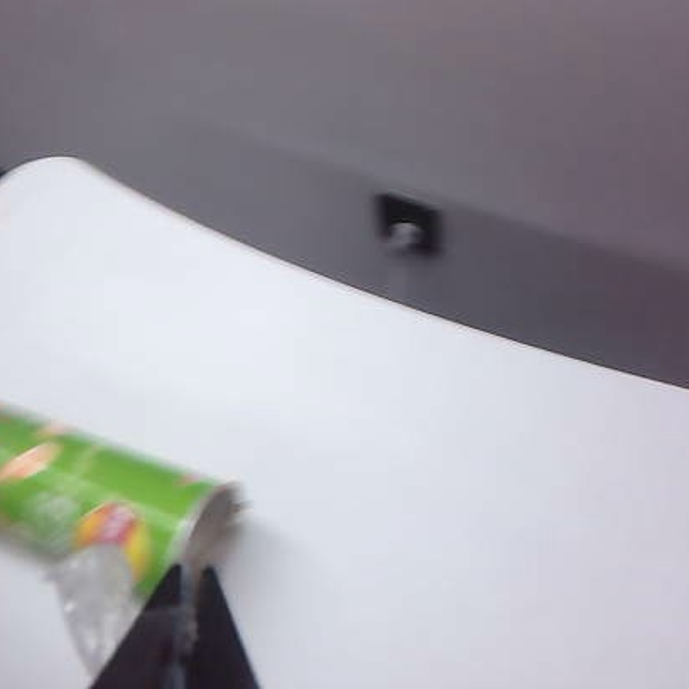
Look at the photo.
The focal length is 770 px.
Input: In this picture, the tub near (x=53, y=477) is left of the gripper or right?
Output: left
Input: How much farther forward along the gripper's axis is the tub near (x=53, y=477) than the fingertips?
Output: 9.4 inches
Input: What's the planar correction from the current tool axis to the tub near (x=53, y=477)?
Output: 4.4 inches left and 9.1 inches down
